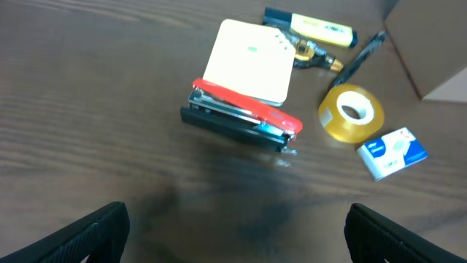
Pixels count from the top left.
Query: What's the sideways correction so the jaws line up with the small blue-and-white box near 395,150? Tell me briefly.
Result: Probably 138 mm to the right.
Query: Sideways adjustment for the tape roll? Tell me briefly.
Result: Roughly 102 mm to the right.
Query: To aim at the stapler near 221,110, where should the TCP go, across and up or down? Tell me briefly.
Result: Just 12 mm to the left and 0 mm up.
Query: Would the gripper still be short of the stapler near 221,110 after advancing 300 mm in the direction it points? Return a boolean.
Result: False
